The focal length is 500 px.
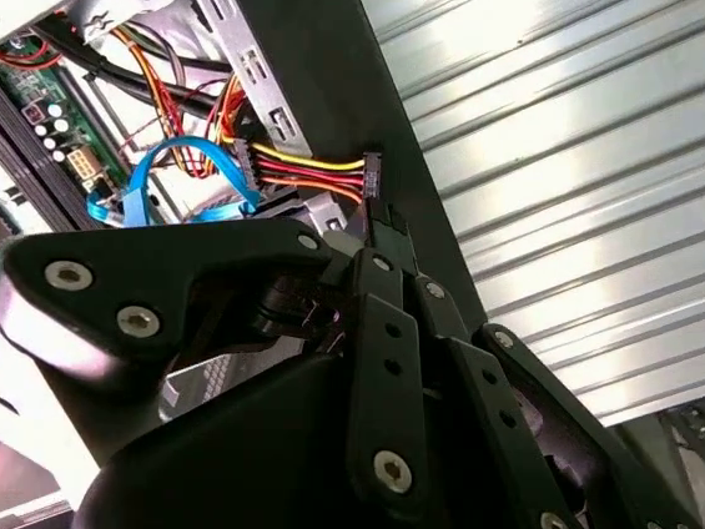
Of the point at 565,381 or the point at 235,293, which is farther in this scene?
the point at 565,381

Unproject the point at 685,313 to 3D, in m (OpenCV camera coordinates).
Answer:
(0.285, 0.042, 0.424)

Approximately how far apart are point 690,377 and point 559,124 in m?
0.28

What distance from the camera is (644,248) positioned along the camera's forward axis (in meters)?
0.40

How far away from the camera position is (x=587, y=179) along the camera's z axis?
0.37m

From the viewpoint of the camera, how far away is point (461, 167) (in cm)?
36.2

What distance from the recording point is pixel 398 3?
1.012 feet

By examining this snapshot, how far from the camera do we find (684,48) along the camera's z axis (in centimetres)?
32.7

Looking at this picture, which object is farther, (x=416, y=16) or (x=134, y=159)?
(x=134, y=159)

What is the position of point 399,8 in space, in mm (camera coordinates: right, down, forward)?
(30, -161, 310)

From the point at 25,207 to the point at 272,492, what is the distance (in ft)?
1.21

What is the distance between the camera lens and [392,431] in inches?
2.83

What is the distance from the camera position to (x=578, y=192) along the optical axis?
1.227ft

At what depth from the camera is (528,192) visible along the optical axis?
373 mm

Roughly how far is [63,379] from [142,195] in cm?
11.4

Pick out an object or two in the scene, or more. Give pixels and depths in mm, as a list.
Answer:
- black connector (372,172): 166 mm

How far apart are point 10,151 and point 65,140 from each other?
0.120ft
